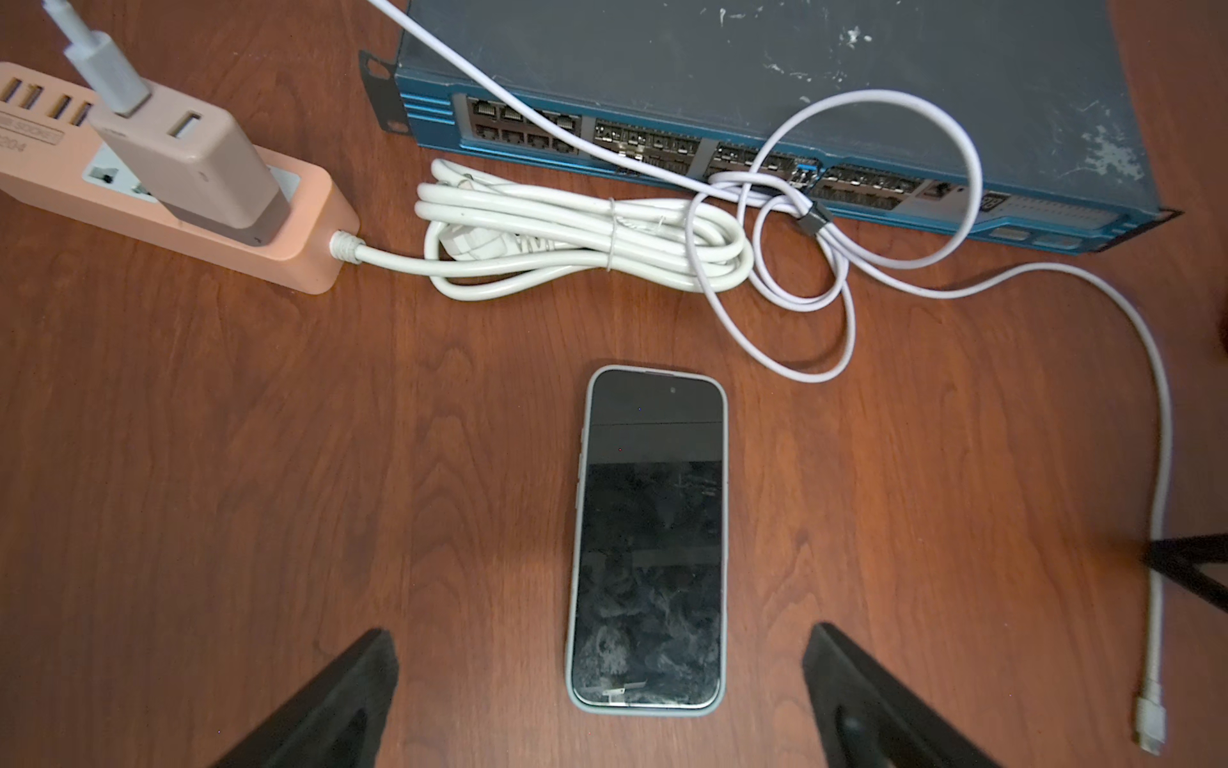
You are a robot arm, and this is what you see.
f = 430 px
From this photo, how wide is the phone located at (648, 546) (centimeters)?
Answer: About 7.4 cm.
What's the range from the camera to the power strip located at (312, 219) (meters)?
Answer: About 0.198 m from the camera.
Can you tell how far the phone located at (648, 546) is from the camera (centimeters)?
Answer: About 20.6 cm from the camera.
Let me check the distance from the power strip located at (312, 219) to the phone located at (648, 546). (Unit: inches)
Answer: Roughly 8.3 in.
